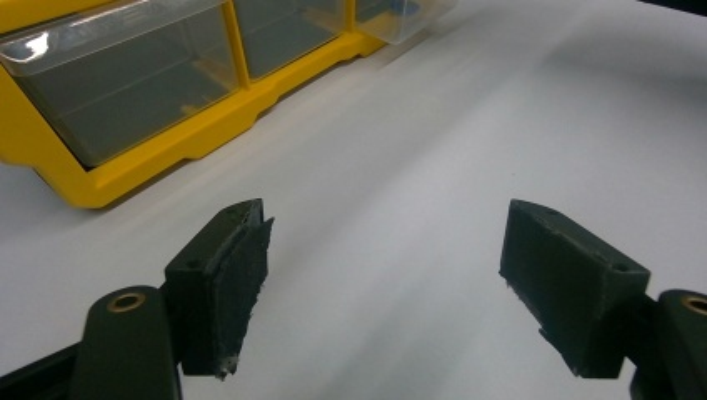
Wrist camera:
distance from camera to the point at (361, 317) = 0.19 m.
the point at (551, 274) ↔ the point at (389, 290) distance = 0.13 m.
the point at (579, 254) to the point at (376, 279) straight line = 0.14 m.
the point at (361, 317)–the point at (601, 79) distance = 0.33 m.
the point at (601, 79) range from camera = 0.35 m.
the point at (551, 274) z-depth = 0.08 m.
